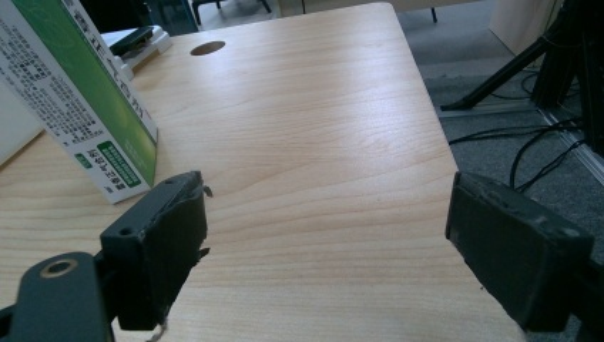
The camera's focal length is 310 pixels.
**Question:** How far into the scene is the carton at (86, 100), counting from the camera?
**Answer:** Approximately 165 millimeters.

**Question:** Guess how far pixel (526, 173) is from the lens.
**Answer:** Approximately 937 millimeters.

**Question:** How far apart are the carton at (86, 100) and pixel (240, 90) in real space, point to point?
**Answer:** Approximately 152 millimeters.

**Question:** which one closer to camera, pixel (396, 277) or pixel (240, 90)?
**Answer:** Pixel (396, 277).

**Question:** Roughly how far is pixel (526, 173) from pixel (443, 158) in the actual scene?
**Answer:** Approximately 968 millimeters.

